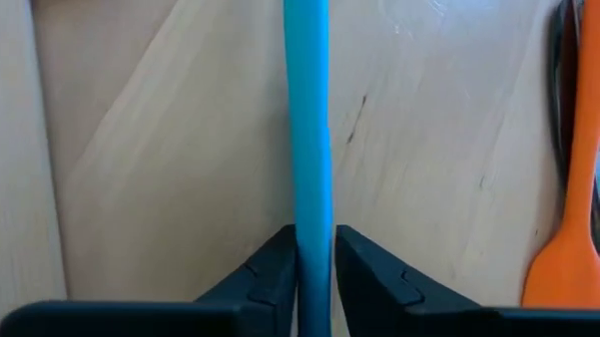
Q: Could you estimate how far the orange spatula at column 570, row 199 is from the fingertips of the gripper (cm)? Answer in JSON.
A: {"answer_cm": 10.6}
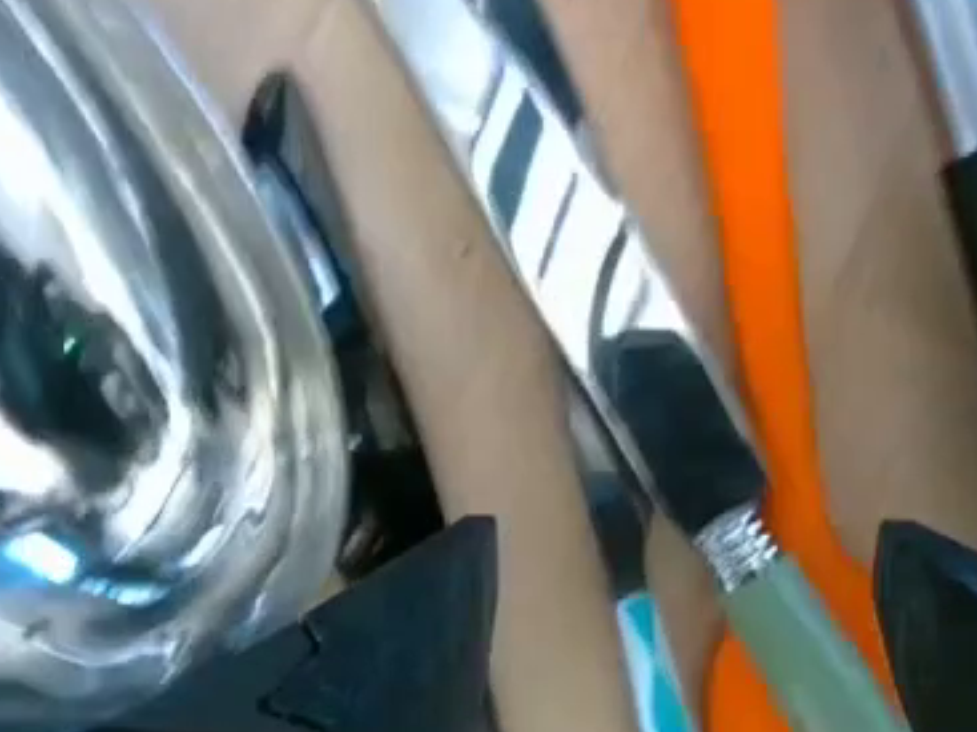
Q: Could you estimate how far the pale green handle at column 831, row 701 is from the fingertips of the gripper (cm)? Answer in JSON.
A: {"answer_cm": 4.7}
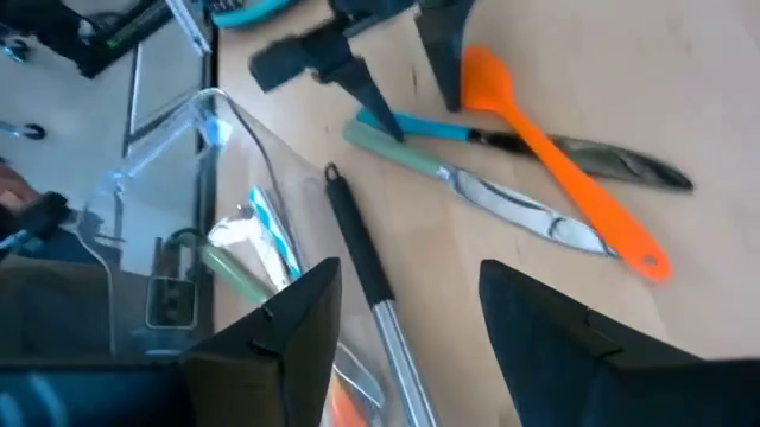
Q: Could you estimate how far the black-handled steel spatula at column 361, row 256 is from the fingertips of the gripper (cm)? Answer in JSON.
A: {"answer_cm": 16.6}
